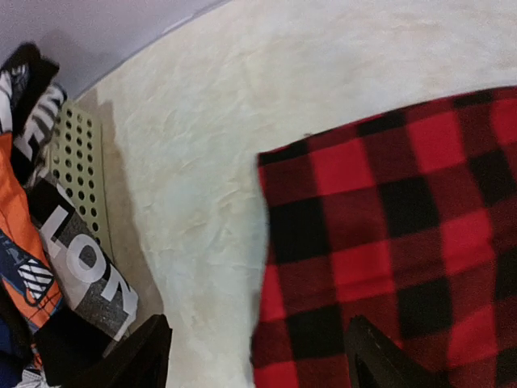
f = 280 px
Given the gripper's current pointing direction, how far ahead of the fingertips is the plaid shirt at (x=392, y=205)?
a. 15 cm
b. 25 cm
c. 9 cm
c. 9 cm
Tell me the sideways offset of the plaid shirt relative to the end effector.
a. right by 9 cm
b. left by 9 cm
a. right by 9 cm
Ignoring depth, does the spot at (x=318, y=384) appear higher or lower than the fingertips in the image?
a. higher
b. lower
b. lower
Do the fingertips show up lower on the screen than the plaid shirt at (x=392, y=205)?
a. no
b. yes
b. yes
